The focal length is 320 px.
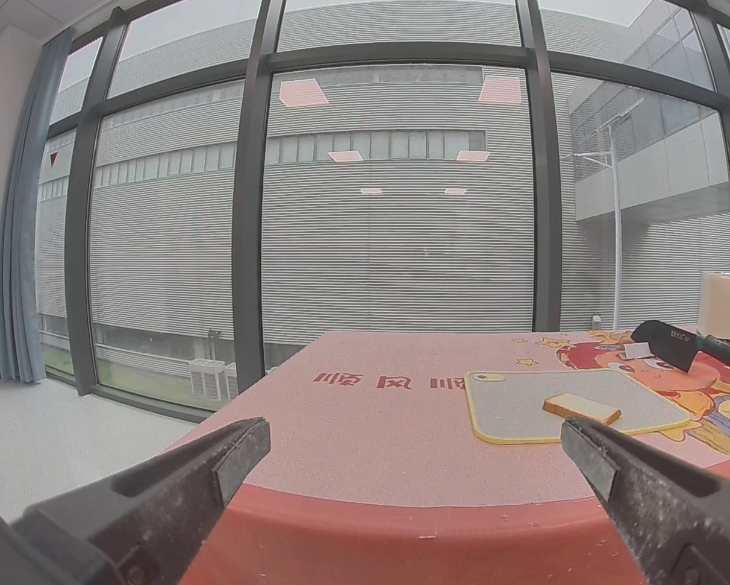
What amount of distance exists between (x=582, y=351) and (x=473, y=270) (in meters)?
0.968

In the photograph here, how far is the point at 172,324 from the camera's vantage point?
1.768 meters

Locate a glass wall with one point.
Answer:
[395, 207]

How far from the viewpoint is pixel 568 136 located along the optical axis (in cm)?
127.8

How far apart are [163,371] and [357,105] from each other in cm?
193.7

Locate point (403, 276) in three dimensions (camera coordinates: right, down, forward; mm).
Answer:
(186, -77, 1539)

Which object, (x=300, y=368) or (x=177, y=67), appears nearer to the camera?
(x=300, y=368)

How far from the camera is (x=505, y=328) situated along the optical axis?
1.470m

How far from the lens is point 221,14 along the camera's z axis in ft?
4.937

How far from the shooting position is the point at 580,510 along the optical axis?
172 mm

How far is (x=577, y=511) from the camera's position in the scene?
0.566 feet

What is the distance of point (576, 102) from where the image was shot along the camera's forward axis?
1250 mm

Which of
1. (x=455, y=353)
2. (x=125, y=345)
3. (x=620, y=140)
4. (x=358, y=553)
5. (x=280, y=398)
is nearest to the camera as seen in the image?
(x=358, y=553)

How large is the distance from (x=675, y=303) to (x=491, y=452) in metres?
1.890

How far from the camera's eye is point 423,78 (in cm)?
140.5

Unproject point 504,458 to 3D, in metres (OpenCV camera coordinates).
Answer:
(0.124, 0.155, 0.255)

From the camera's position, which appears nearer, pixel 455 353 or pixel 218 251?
pixel 455 353

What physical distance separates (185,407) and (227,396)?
34.7 centimetres
